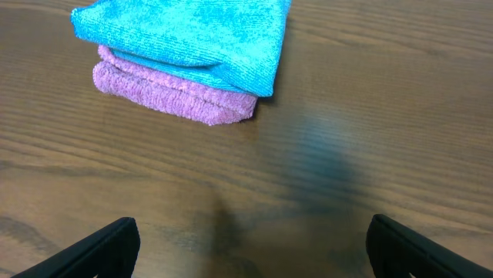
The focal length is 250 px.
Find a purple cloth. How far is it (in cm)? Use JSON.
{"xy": [168, 93], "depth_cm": 21.5}
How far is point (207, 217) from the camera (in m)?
0.183
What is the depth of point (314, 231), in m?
0.177
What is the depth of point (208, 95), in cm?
20.5
